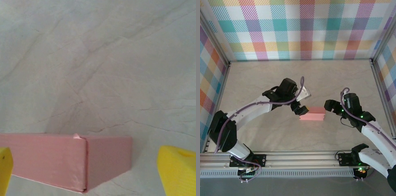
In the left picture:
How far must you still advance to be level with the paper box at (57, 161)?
Around 40mm forward.
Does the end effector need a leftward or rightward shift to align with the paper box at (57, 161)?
That's left.
